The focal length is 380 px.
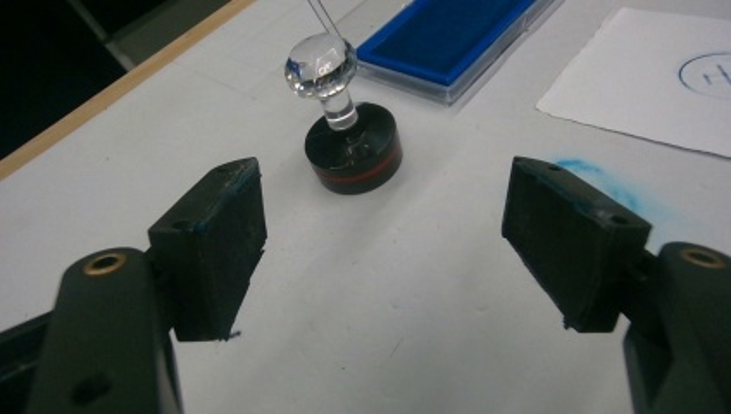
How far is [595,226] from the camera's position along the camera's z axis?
0.247 ft

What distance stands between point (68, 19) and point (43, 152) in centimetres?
136.5

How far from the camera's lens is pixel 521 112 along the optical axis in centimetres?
21.3

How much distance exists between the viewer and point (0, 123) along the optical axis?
4.339ft

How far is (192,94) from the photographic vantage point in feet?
1.085

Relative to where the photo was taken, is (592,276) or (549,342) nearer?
(592,276)

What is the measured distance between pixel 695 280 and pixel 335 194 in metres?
0.169

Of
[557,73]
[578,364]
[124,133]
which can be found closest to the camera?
[578,364]

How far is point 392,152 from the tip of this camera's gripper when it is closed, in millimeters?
98

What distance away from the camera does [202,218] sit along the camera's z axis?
0.248ft

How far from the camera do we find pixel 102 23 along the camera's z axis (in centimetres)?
138.4

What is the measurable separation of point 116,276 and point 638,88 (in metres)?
0.246

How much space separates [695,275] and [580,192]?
2.7cm

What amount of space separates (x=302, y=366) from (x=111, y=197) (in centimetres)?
20.6

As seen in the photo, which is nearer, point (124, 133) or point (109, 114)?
point (124, 133)

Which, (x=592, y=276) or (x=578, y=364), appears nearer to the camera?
(x=592, y=276)

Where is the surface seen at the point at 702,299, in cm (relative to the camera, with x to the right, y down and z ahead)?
(5.4, 1.5, 6.0)

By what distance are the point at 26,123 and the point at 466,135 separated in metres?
1.760

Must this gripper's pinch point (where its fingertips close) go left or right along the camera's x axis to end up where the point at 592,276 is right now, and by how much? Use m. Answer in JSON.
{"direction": "right", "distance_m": 0.043}

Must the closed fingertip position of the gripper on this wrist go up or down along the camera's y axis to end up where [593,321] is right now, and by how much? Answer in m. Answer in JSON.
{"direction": "down", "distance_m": 0.030}

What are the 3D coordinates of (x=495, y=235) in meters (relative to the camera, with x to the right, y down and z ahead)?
(0.060, 0.013, 0.173)

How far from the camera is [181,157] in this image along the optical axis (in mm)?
276

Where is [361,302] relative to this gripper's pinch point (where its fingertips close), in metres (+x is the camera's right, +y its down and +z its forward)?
(-0.007, 0.048, 0.063)

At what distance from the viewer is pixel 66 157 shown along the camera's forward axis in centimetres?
32.1

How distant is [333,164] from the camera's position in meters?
0.198

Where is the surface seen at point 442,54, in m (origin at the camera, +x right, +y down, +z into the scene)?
(0.049, -0.099, 0.242)

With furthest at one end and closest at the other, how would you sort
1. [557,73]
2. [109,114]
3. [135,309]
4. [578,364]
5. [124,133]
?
[109,114] > [124,133] > [557,73] > [578,364] > [135,309]
